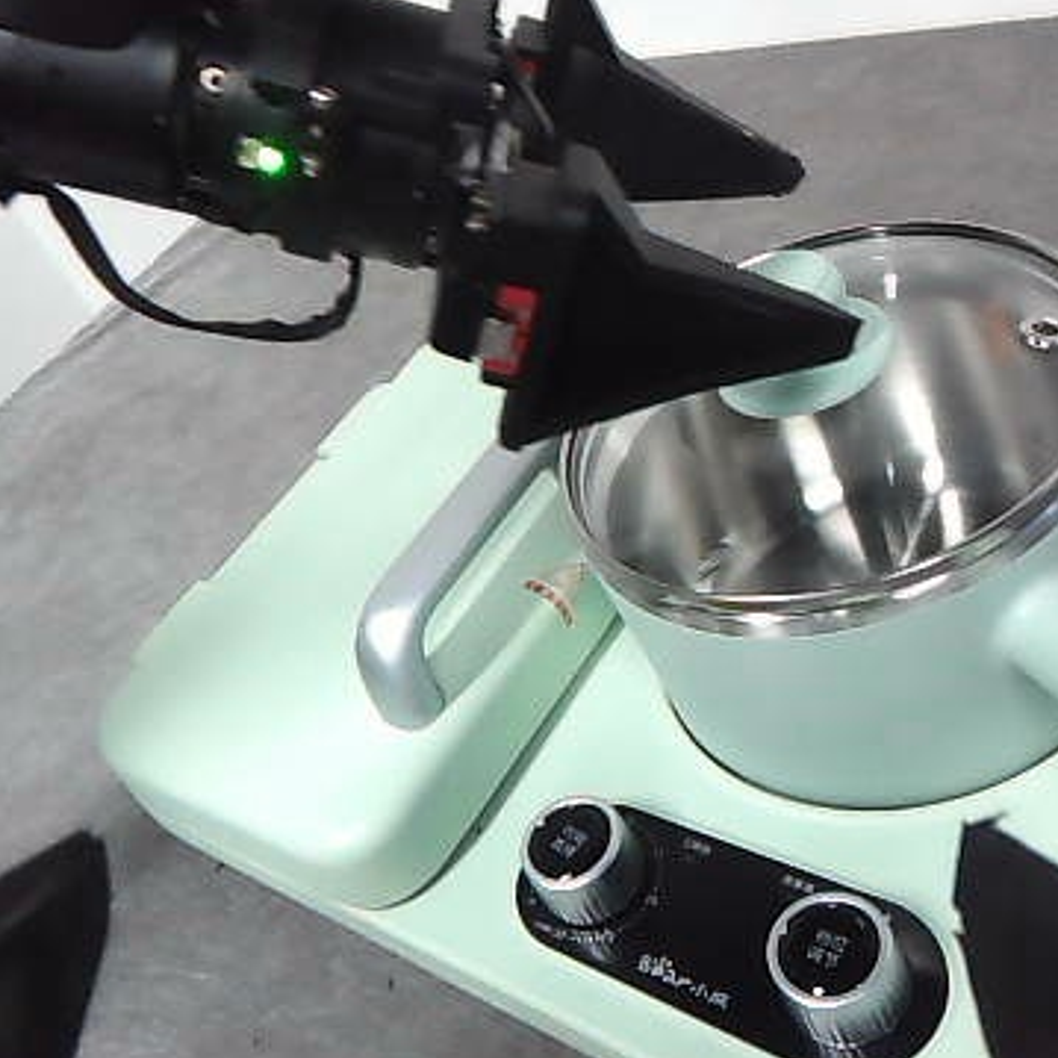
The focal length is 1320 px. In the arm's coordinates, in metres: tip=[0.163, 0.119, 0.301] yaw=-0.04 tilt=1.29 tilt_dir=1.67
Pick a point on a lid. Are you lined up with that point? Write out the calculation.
Lid: at (667, 529)
Where the gripper would land if lowered vertically: below the image
Gap right in the image: about -0.026 m
Gap up in the image: about 0.249 m
Image right, in the arm's axes = (cos(yaw), sin(yaw)) = (cos(-0.04), sin(-0.04)) = (0.999, -0.040)
Image up, in the arm's axes = (-sin(yaw), cos(yaw)) = (0.040, 0.999)
Move = gap right * image right + gap up * image up = -0.026 * (0.999, -0.040) + 0.249 * (0.040, 0.999) = (-0.016, 0.250) m
New position = tip + move = (0.163, 0.119) + (-0.016, 0.250) = (0.147, 0.369) m
Length of the move = sqrt((-0.016)^2 + 0.250^2) = 0.251 m
Lined up (within 0.02 m)? 0.251 >= 0.02, so no
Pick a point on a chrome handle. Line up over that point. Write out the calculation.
Chrome handle: at (393, 632)
Where the gripper would land if lowered vertically: below the image
Gap right in the image: about -0.117 m
Gap up in the image: about 0.236 m
Image right, in the arm's axes = (cos(yaw), sin(yaw)) = (cos(-0.04), sin(-0.04)) = (0.999, -0.040)
Image up, in the arm's axes = (-sin(yaw), cos(yaw)) = (0.040, 0.999)
Move = gap right * image right + gap up * image up = -0.117 * (0.999, -0.040) + 0.236 * (0.040, 0.999) = (-0.107, 0.240) m
New position = tip + move = (0.163, 0.119) + (-0.107, 0.240) = (0.056, 0.359) m
Length of the move = sqrt((-0.107)^2 + 0.240^2) = 0.263 m
Already lined up (within 0.02 m)? 0.263 >= 0.02, so no
